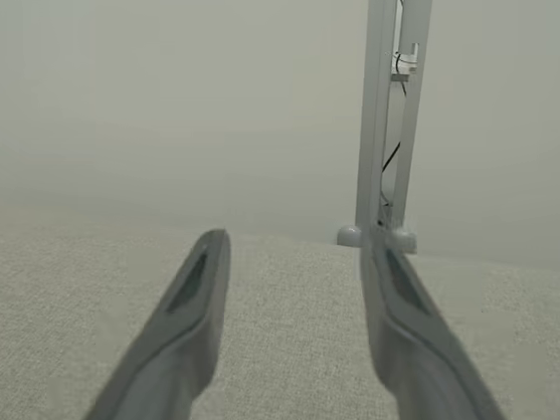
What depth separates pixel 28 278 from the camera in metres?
0.373

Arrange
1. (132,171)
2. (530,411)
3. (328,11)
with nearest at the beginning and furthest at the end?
(530,411) → (328,11) → (132,171)

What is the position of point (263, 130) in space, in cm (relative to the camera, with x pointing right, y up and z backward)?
(-2.2, 11.1, -68.9)

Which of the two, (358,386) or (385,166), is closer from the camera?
(358,386)

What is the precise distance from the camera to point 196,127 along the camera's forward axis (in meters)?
0.706

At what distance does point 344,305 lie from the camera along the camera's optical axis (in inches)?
13.52

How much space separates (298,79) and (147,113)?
22.3cm

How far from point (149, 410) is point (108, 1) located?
69.2 cm

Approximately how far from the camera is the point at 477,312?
33.8 centimetres

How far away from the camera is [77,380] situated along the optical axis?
0.904 feet

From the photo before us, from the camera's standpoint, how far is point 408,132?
659 millimetres

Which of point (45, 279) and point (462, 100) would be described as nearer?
point (45, 279)

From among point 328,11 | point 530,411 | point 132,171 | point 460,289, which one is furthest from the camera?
point 132,171

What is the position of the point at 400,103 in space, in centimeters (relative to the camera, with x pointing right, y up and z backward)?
(15.9, 14.0, -65.0)

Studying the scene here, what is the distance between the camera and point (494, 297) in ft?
1.171

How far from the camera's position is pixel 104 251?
41.7cm

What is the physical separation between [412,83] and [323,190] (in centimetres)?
19.0

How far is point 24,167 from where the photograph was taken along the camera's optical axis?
791 mm

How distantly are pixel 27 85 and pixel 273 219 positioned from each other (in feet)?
1.346

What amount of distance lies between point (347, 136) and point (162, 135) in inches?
10.44

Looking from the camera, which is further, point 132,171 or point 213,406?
point 132,171

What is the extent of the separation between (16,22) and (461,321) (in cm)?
69.5

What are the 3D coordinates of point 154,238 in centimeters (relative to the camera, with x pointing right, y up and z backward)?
(-11.2, -2.5, -44.7)
